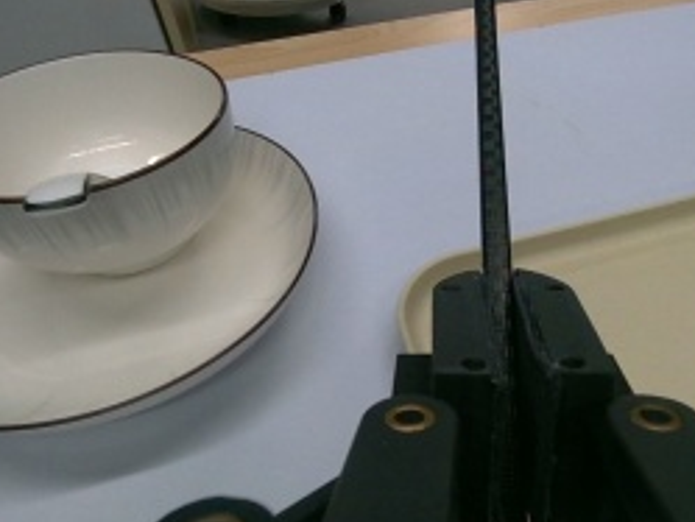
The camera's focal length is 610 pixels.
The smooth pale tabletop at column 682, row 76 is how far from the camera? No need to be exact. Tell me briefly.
Looks like 0.37 m.
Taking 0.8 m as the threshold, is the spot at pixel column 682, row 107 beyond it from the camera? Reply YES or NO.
NO
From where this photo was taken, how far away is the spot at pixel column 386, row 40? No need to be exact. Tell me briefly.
Roughly 0.47 m from the viewpoint.
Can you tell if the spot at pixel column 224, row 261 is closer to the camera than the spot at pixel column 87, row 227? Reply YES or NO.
NO
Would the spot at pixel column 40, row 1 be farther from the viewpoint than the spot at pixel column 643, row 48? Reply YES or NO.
YES
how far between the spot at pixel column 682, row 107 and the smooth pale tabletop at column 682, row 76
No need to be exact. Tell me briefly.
I'd say 0.04 m.
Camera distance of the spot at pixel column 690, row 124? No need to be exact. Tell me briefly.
0.34 m, roughly.
